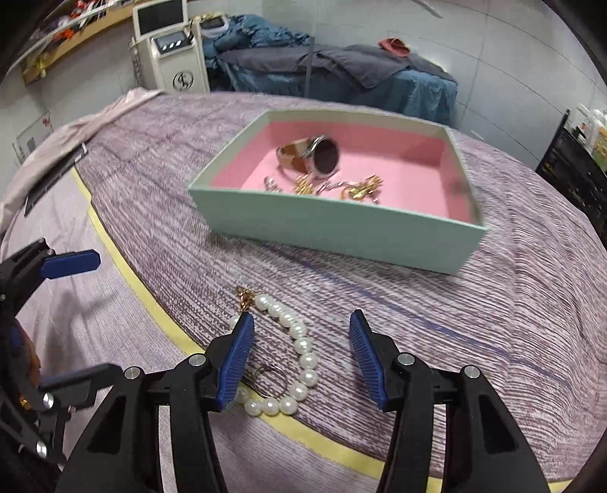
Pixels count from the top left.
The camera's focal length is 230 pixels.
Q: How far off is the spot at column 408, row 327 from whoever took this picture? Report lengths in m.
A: About 0.124 m.
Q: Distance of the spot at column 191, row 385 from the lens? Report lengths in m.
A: 0.063 m, roughly.
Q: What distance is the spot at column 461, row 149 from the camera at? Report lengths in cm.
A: 23.0 cm.
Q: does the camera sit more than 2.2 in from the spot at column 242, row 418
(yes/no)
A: yes
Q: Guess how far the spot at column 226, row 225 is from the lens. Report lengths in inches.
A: I'd say 6.7 in.
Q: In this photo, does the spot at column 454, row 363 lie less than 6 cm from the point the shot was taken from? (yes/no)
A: no
